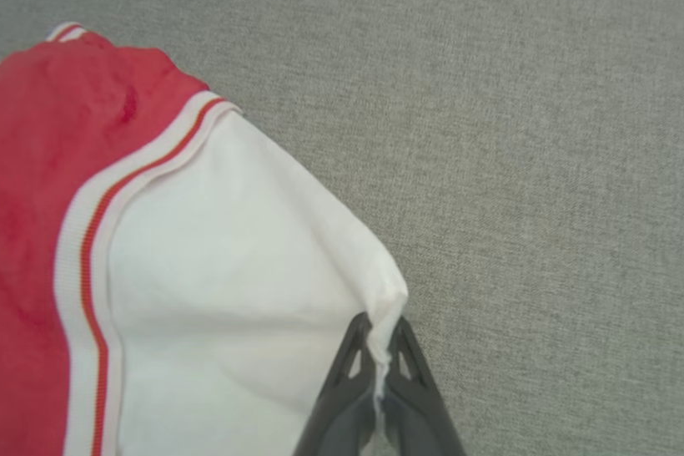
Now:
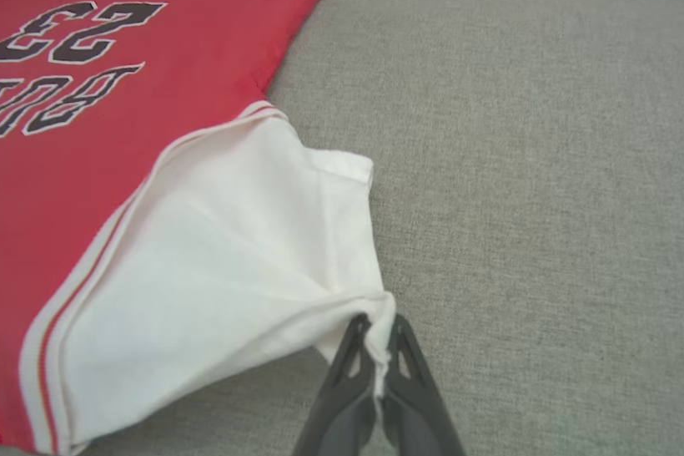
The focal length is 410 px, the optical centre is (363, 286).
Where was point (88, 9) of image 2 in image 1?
out of view
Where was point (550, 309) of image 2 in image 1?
[517, 443]
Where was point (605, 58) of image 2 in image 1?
[641, 65]
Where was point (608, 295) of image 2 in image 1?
[582, 426]
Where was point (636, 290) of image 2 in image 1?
[613, 419]
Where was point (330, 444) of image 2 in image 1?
on the gripper
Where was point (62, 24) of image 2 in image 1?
out of view
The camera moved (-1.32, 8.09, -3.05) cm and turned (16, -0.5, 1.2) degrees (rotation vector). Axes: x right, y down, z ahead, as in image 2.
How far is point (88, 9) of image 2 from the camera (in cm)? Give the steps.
Match in image 1: out of view, so can't triangulate
Depth by eye: about 26.3 cm
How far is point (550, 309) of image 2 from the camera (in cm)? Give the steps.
Match in image 1: (517, 443)
Lens distortion: small
Corrected for the turn = (517, 443) rotated by (-16, 0.5, -1.2) degrees = (552, 591)
Disparity in y = 591 - 309 = 282 px
Pixels from centre = 591 - 286 = 305 px
Depth = (focal length * move down - pixels from centre * move ahead) / disparity = (410 * 8.09 - 305 * (-3.05)) / 282 = (3316.9 - (-930.25)) / 282 = 4247.15 / 282 = 15.1 cm
